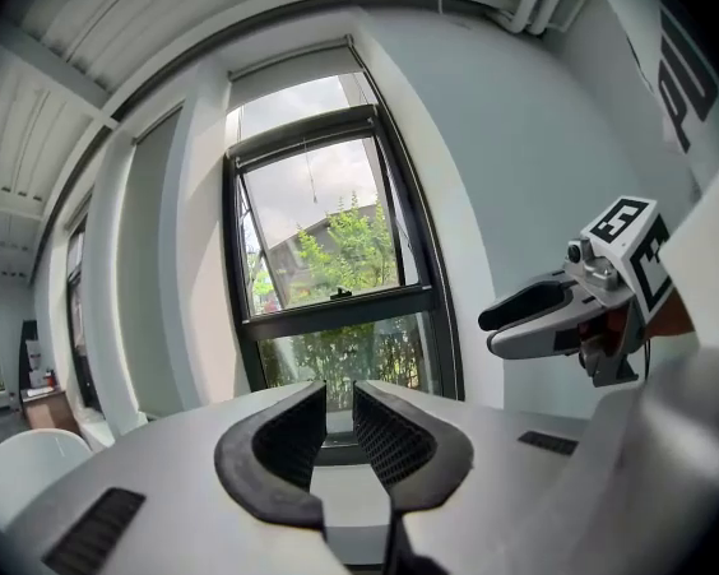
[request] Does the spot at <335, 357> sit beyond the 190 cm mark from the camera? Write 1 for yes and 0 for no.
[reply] 0
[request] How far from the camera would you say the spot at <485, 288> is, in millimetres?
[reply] ~417 mm.
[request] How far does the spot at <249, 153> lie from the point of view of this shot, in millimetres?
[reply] ~695 mm.
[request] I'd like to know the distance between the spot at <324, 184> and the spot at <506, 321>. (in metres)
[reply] ~0.861 m.
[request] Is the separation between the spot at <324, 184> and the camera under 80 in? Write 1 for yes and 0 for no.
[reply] 1
